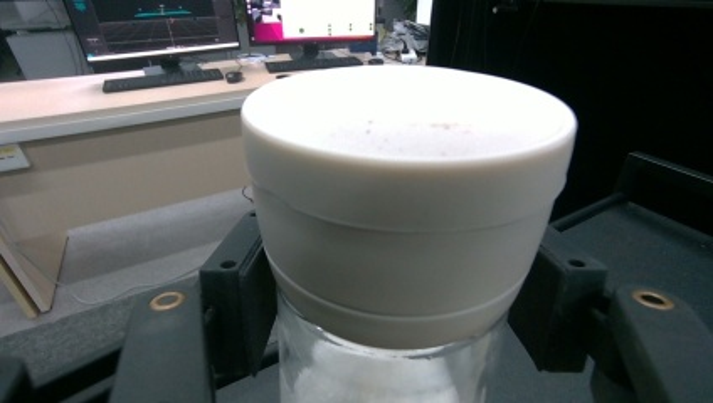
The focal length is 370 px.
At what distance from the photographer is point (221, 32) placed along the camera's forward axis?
1.769 meters

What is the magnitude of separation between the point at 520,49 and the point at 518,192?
1.438 metres

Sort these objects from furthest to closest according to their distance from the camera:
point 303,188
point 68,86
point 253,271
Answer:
point 68,86, point 253,271, point 303,188

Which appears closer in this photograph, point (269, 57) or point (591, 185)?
point (591, 185)

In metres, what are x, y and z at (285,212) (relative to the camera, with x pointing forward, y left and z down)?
(0.058, 0.011, 0.002)

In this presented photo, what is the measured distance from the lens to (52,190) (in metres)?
1.306

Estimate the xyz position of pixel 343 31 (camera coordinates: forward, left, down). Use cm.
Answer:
(190.7, 6.5, -89.7)

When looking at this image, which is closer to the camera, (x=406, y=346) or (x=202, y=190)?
(x=406, y=346)

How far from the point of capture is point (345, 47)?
1972 mm

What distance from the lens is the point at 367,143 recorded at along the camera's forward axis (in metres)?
0.051

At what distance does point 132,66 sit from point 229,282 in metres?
2.020

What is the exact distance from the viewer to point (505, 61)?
1.315 meters

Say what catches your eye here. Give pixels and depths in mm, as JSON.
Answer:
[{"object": "jar", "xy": [407, 209], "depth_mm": 50}]

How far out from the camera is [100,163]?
1.345 m

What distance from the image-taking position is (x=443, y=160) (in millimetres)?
48

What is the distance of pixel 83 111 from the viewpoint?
1273 millimetres

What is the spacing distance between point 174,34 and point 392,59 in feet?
3.478

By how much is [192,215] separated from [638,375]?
2257 mm
